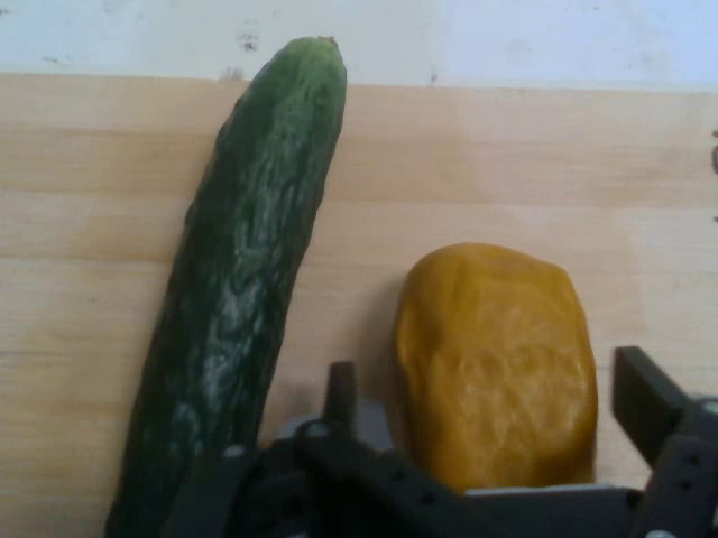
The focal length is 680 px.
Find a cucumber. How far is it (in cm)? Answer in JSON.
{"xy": [241, 303], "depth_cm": 20.1}
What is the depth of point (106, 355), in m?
0.24
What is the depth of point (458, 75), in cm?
28.4
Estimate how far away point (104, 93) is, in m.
0.27
